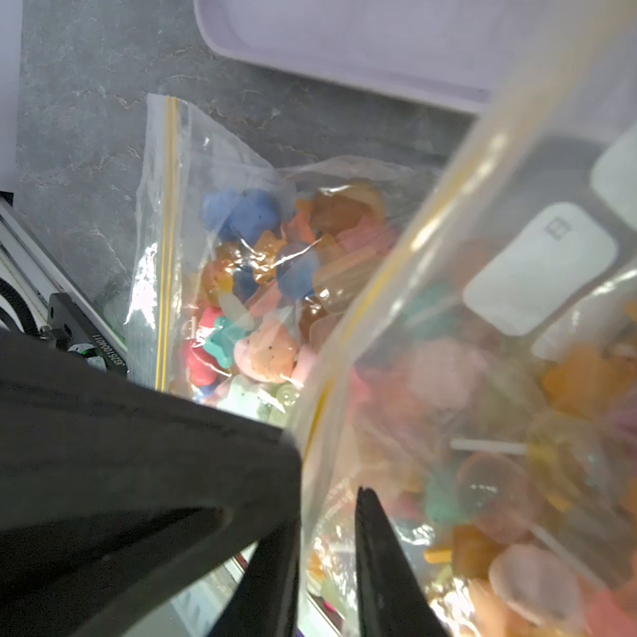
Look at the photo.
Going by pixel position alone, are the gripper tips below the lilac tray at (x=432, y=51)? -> yes
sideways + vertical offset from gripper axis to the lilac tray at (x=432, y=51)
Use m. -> right 0.036, then up 0.107
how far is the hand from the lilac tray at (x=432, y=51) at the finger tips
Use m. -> 0.139
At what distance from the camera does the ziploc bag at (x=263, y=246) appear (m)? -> 0.151
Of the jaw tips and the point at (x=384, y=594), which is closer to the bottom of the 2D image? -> the point at (x=384, y=594)
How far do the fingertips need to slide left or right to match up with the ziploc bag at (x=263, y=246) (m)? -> left 0.026
